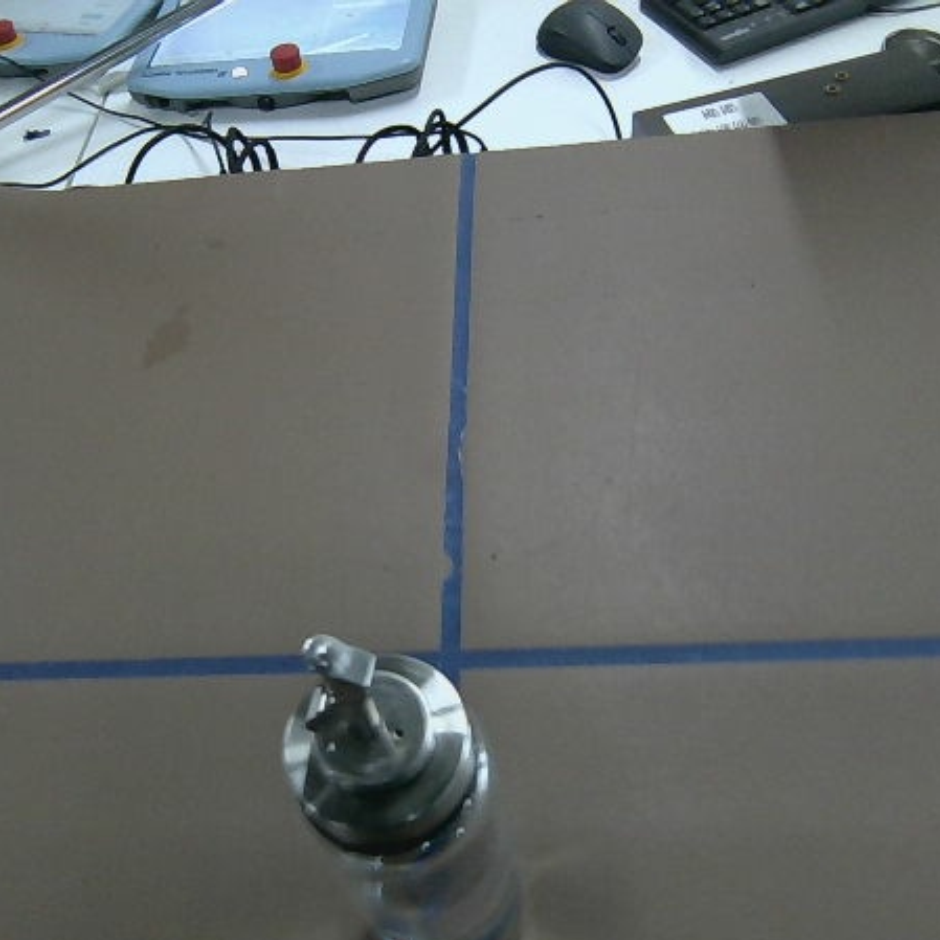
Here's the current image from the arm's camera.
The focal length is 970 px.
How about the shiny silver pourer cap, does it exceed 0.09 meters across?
no
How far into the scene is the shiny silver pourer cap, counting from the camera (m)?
0.255 meters
